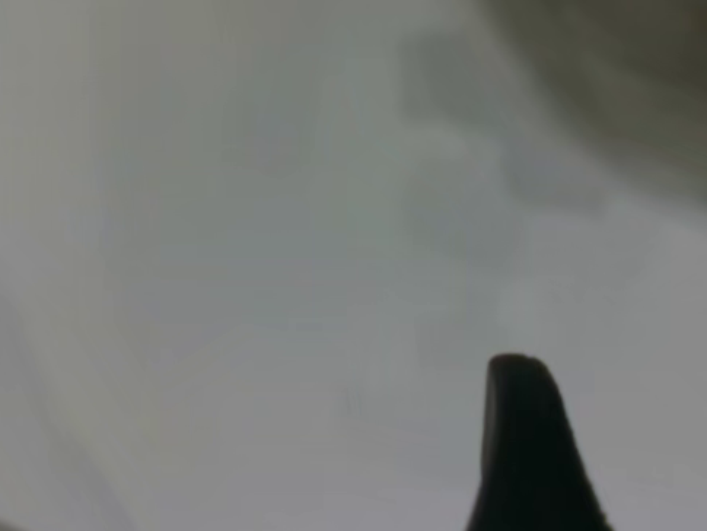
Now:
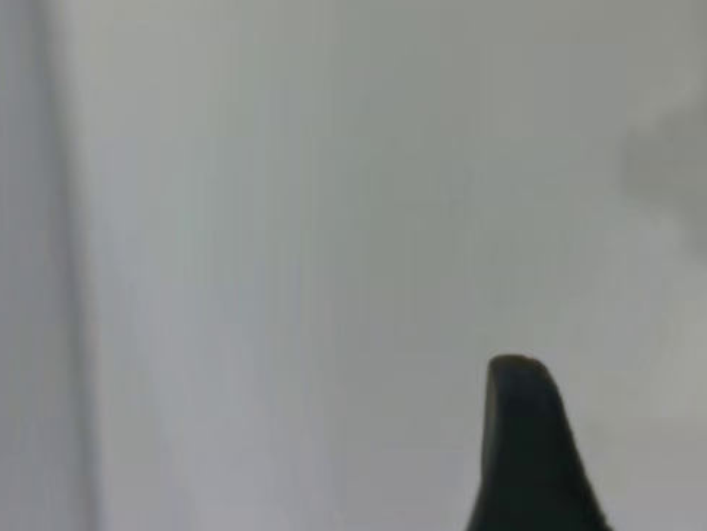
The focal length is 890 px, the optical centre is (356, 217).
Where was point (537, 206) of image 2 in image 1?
out of view
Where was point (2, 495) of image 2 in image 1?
out of view
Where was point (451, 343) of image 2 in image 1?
out of view
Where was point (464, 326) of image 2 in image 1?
out of view
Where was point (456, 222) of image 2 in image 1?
out of view
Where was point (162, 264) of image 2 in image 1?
out of view
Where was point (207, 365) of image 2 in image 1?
out of view
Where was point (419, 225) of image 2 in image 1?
out of view
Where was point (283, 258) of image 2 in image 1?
out of view
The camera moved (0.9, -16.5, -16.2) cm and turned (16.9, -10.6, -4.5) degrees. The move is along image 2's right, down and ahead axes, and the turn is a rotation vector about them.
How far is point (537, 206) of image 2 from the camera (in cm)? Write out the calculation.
Same point in image 1: out of view, so can't triangulate
Depth: about 29.5 cm
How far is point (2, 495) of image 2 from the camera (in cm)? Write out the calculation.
Same point in image 1: out of view, so can't triangulate
Depth: about 42.3 cm
